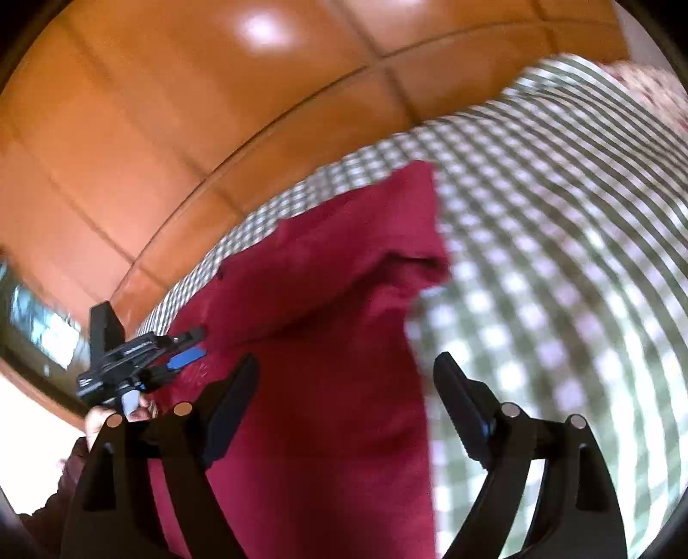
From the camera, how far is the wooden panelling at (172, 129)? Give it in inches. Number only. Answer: 14.0
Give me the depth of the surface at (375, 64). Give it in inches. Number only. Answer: 12.3
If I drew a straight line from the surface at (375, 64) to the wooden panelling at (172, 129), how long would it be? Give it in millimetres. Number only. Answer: 384
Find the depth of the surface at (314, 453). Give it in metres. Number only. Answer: 0.149
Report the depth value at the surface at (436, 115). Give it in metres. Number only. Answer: 0.378
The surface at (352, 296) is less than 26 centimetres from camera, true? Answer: yep
